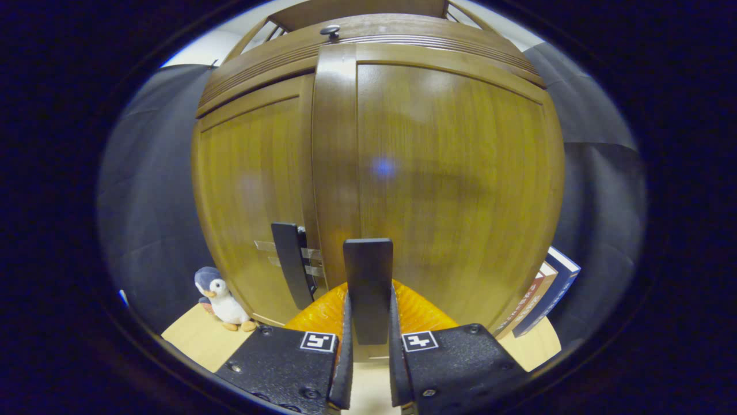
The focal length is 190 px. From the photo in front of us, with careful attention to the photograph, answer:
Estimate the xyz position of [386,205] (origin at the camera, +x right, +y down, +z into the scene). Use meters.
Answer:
(0.014, -0.006, 0.166)

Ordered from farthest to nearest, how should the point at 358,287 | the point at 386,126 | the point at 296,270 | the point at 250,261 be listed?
1. the point at 250,261
2. the point at 296,270
3. the point at 386,126
4. the point at 358,287

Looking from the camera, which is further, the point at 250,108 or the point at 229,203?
the point at 229,203

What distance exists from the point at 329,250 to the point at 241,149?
18.6 cm

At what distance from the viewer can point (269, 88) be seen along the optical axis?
6.05 inches

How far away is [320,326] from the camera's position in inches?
3.10

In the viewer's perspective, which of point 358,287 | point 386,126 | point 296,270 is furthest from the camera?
point 296,270

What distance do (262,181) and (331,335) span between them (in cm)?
20.2

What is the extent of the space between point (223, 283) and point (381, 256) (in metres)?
0.471

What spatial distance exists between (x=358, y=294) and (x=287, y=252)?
0.320 feet

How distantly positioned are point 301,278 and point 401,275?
0.114 meters

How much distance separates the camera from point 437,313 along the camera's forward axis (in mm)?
86

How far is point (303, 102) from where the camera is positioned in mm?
159

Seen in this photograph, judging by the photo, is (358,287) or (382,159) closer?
(358,287)

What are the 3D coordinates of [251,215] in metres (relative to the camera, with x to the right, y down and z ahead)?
(-0.159, 0.006, 0.211)

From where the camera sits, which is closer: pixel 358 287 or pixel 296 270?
pixel 358 287

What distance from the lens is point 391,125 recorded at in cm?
14.7

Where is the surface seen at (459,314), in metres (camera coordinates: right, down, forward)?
(0.131, 0.172, 0.208)

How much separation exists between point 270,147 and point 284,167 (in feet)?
0.116

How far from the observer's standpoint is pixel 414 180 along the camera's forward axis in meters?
0.160

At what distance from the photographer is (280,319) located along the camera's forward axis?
29.5 cm

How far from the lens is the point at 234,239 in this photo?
0.231m

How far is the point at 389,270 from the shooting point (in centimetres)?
11.8
